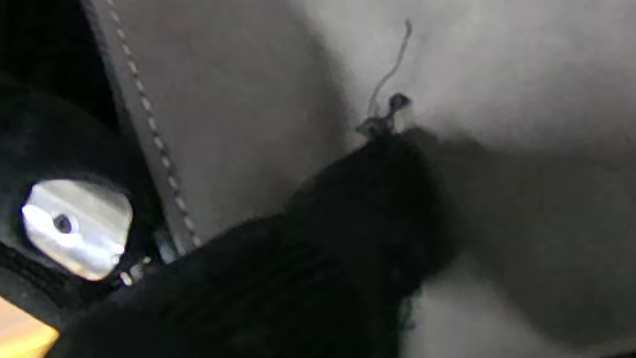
<question>What is the depth value of pixel [191, 25]? Use inches. Roughly is fine. Format: JSON</question>
<answer>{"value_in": 5}</answer>
<question>How far apart are pixel [159, 1] and pixel [287, 6] in real space, point to point? Use inches. Roughly is fine. Format: JSON</question>
<answer>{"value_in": 1}</answer>
<question>If I'm looking through this camera, how far away is pixel [437, 65]? Use inches. Roughly is fine. Format: JSON</question>
<answer>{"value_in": 5}</answer>
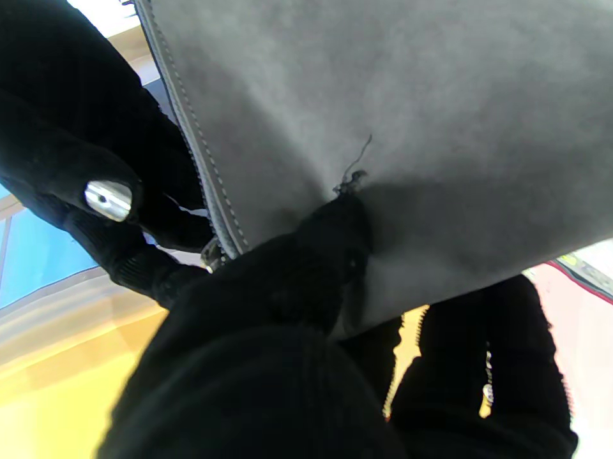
<question>What is the depth value of the grey fabric located at [438, 128]? Use inches. Roughly is fine. Format: JSON</question>
<answer>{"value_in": 5}</answer>
<question>How far apart are the grey fabric located at [438, 128] and pixel [4, 352] in real space, point to point? Use inches. Roughly is fine. Format: JSON</question>
<answer>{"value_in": 28}</answer>
<question>If I'm looking through this camera, how far away is pixel [525, 402]? Use inches. Roughly is fine. Format: JSON</question>
<answer>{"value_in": 4}</answer>
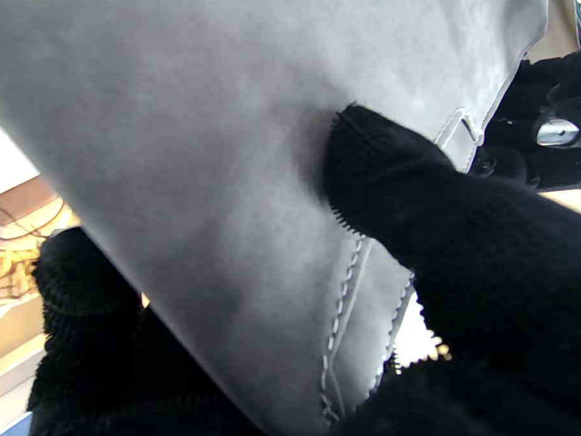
<question>What is the depth value of the pouch located at [210, 126]? Use inches. Roughly is fine. Format: JSON</question>
<answer>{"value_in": 3}</answer>
<question>How far apart are pixel [111, 187] and the pouch located at [210, 126] in real space, point to point? Use inches. Roughly is fine. Format: JSON</question>
<answer>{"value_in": 1}</answer>
<question>If I'm looking through this camera, how far away is pixel [0, 314]? Use inches. Roughly is fine. Format: JSON</question>
<answer>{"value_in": 16}</answer>
